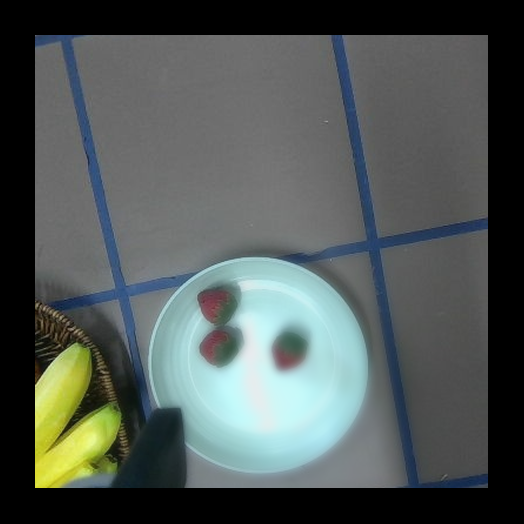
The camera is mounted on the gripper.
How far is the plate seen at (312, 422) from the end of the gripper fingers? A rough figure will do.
14 inches.
